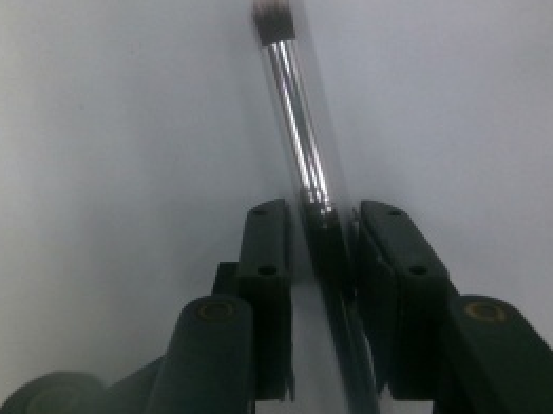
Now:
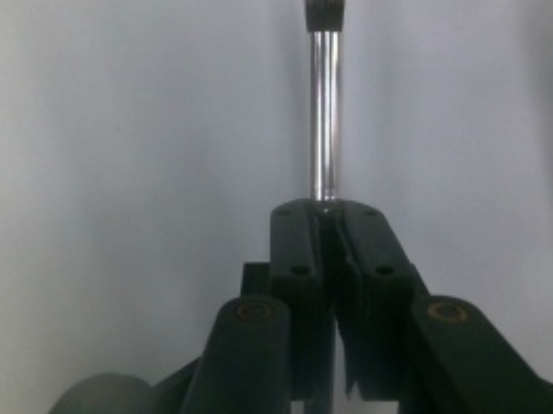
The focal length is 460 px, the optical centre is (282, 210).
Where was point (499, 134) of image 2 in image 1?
[537, 128]
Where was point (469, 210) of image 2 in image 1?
[496, 217]
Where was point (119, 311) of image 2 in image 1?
[85, 319]
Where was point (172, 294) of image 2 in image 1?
[146, 302]
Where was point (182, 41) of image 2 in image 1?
[160, 3]
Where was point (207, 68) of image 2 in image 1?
[190, 38]
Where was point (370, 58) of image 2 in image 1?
[387, 31]
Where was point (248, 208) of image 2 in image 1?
[235, 206]
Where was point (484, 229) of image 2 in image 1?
[511, 239]
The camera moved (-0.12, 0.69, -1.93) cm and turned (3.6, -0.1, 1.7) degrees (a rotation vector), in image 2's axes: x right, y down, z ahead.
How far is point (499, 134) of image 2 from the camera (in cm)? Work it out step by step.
Match in image 1: (537, 128)
Lens distortion: small
Without the rotation = (537, 128) rotated by (-3.6, 0.1, -1.7) degrees = (533, 150)
Shift in x = 533 - 499 = 34 px
Pixels from centre = 533 - 282 = 251 px
Depth = (focal length * move right - pixels from centre * move ahead) / shift = (460 * (-0.12) - 251 * (-1.93)) / 34 = (-55.2 - (-484.43)) / 34 = 429.23 / 34 = 12.6 cm
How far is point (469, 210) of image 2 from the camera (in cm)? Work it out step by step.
Match in image 1: (496, 217)
Lens distortion: small
Without the rotation = (496, 217) rotated by (-3.6, 0.1, -1.7) degrees = (498, 240)
Shift in y = 240 - 210 = 30 px
Pixels from centre = 240 - 210 = 30 px
Depth = (focal length * move down - pixels from centre * move ahead) / shift = (460 * 0.69 - 30 * (-1.93)) / 30 = (317.4 - (-57.9)) / 30 = 375.3 / 30 = 12.5 cm
